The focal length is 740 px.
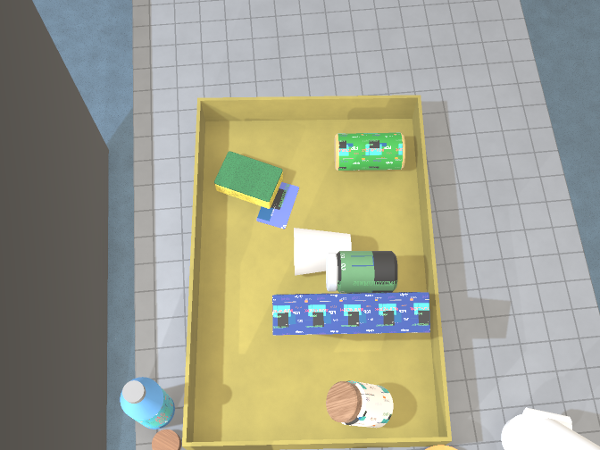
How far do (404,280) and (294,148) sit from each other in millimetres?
320

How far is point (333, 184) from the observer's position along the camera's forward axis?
1.337 m

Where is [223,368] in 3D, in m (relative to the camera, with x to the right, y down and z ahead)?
(-0.125, 0.234, 1.211)

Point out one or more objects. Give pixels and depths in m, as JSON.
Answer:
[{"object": "jar", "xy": [362, 271], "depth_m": 1.153}, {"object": "cup", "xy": [316, 248], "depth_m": 1.210}, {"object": "bottle", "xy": [147, 403], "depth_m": 1.053}, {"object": "box", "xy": [351, 313], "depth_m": 1.055}]

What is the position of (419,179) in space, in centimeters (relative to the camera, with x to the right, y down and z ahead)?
(21.3, -8.1, 131.9)

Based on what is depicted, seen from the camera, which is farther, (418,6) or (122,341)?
(122,341)

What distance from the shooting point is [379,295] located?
3.468ft

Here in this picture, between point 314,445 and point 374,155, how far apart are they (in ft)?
1.639

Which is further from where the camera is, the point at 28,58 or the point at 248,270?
the point at 28,58

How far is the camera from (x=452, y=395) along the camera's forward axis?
1194 mm

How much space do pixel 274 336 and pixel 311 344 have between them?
0.062m

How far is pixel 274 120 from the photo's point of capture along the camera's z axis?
1387 mm

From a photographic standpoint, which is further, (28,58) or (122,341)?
(122,341)

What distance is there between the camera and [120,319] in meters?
2.096

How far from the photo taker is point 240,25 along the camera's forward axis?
1.475 metres

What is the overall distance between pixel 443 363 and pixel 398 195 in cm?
32.9

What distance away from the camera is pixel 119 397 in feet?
6.600

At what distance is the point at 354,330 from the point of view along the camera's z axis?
1.053 meters
